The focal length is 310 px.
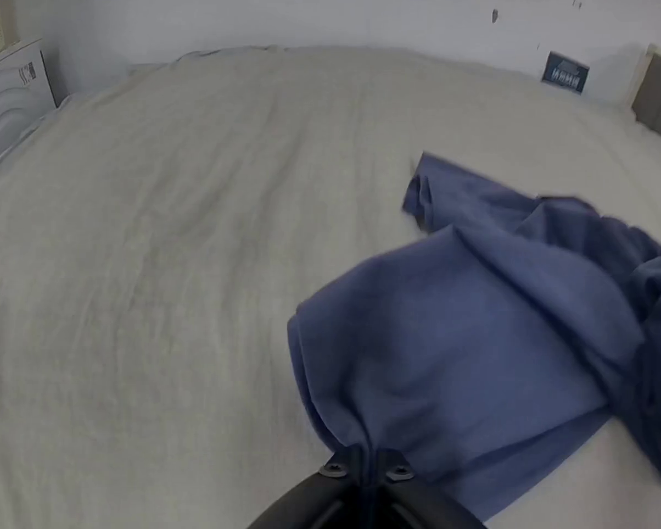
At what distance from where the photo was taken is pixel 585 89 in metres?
0.779

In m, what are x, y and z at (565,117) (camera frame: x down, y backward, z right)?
(-0.306, -0.448, 0.431)

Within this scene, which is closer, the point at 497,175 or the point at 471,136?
the point at 497,175

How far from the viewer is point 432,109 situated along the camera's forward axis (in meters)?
0.375

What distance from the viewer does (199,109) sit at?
0.388 metres

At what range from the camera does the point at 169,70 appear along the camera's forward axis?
68.3cm

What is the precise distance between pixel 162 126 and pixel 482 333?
0.432 m

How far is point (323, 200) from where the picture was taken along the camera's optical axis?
0.231 meters

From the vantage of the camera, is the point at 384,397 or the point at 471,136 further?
the point at 471,136

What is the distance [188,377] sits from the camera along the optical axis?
142mm

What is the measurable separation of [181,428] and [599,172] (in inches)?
19.87

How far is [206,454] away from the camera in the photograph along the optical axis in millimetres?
117

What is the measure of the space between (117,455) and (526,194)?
1.166ft

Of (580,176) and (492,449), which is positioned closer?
(492,449)

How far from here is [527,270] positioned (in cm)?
15.8

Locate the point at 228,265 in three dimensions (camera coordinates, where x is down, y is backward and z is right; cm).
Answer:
(-0.1, -19.0, -6.4)

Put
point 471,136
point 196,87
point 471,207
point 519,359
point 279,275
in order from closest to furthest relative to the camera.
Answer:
point 519,359
point 279,275
point 471,207
point 471,136
point 196,87

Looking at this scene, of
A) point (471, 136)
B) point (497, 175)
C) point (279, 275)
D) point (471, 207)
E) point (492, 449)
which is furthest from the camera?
point (471, 136)

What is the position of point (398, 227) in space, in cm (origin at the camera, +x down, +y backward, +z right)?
(-2.6, -21.2, 4.6)

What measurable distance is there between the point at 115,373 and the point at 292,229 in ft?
0.465

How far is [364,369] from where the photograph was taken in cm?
13.2

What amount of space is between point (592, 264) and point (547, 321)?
0.053 metres

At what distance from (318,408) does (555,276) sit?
0.504 feet
